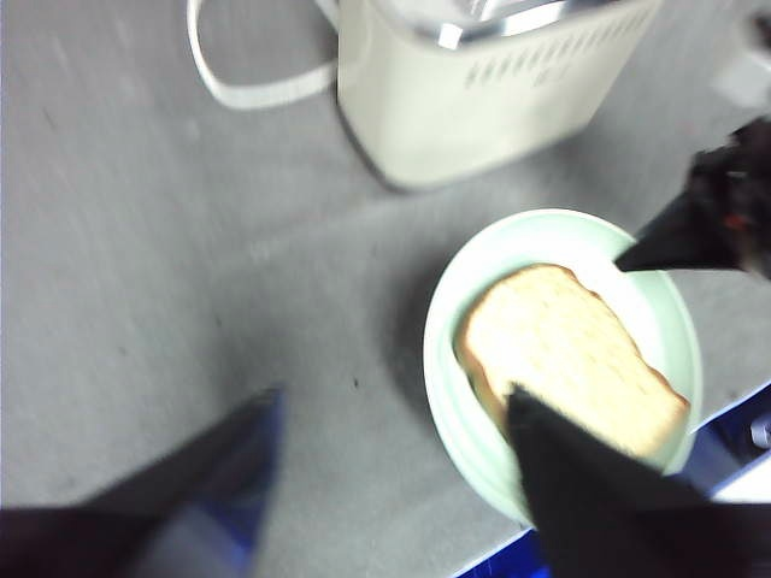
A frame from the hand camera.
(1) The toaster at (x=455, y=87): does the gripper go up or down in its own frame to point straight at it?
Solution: up
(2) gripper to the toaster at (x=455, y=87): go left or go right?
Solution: right
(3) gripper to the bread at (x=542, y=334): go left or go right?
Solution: right
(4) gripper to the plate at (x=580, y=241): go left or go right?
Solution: right
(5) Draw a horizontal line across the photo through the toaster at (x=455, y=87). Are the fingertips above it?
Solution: no
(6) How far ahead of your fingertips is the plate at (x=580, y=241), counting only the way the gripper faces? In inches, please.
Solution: about 9.8 in
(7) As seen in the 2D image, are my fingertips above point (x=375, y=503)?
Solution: yes
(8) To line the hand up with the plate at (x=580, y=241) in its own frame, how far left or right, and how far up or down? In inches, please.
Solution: right: 5.0 in and down: 1.1 in
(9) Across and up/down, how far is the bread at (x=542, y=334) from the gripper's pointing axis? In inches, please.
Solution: right: 3.7 in and down: 3.0 in
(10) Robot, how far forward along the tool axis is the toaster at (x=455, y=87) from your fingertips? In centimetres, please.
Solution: about 29.5 cm
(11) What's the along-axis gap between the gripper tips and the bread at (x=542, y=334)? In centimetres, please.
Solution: about 19.7 cm
